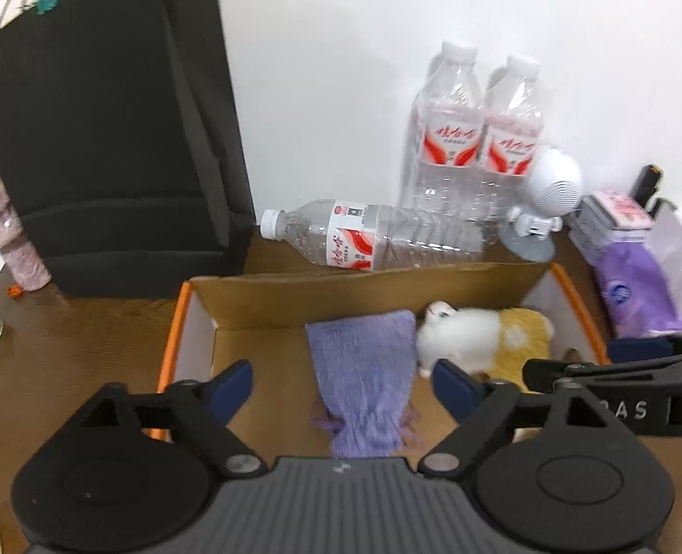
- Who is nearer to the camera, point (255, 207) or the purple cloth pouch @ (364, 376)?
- The purple cloth pouch @ (364, 376)
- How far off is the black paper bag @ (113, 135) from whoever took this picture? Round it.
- Approximately 20cm
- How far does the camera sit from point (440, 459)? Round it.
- Approximately 6cm
